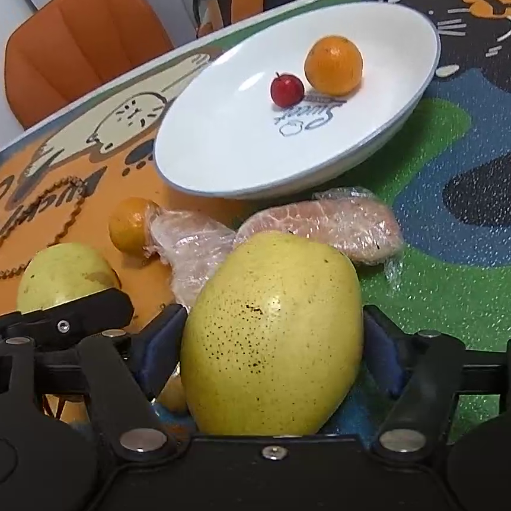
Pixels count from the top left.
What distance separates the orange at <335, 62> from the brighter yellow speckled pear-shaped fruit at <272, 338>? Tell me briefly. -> Estimated: 219 millimeters.
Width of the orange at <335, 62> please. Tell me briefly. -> The orange at <335, 62>: about 40 millimeters.
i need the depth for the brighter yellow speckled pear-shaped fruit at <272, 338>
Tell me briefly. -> 110 millimeters.
